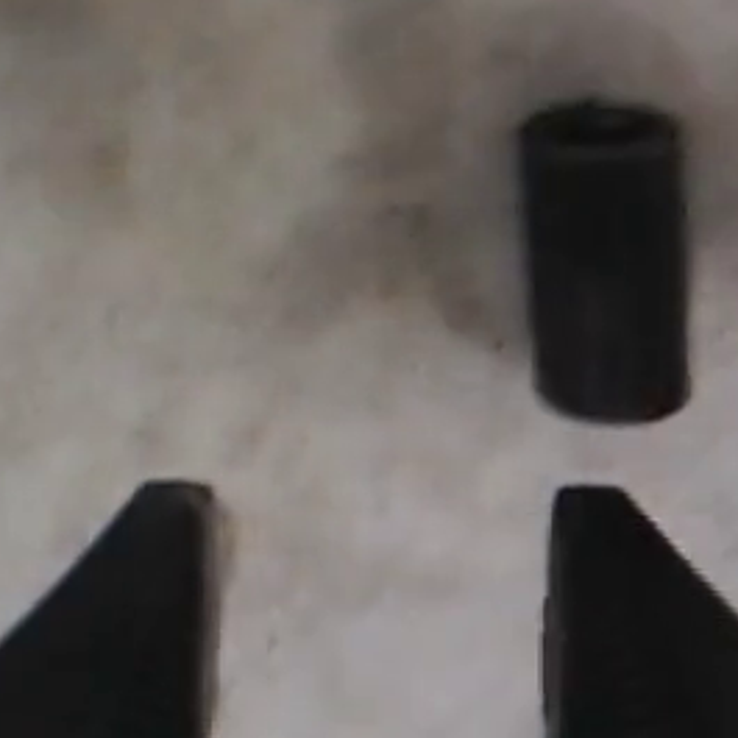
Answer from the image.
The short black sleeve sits 14.6 cm from the camera.
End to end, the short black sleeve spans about 3.6 cm.
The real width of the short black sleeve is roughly 1.8 cm.
